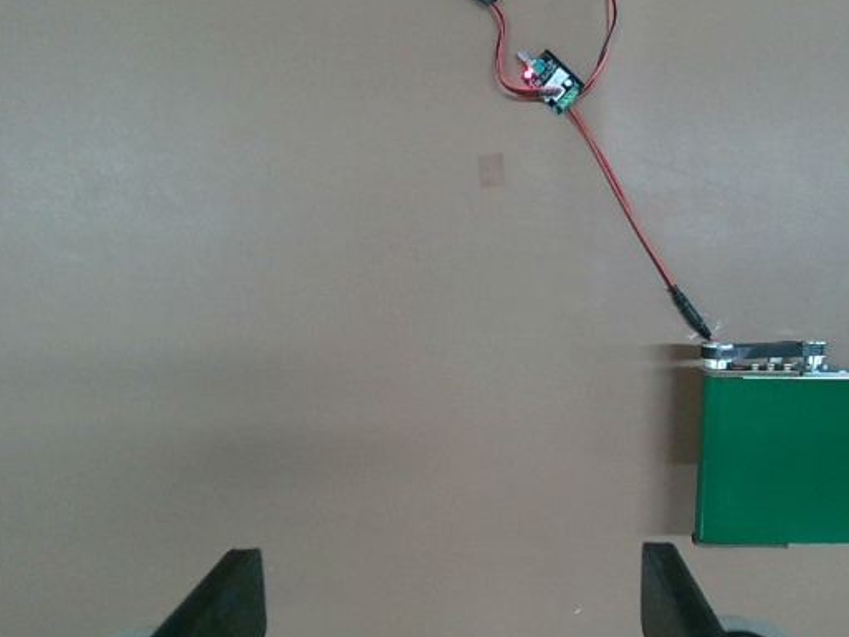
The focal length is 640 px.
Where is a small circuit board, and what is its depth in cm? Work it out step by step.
Pixel: (545, 71)
Edges: (523, 51), (573, 101)
Apparent size = sqrt((573 - 523)**2 + (101 - 51)**2) = 71 px
True size ~ 6.5 cm
Distance = focal length * true size / apparent size = 640 * 6.5 / 71 = 58.6 cm
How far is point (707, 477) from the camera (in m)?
0.556
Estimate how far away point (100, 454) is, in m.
0.603
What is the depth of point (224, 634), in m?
0.129
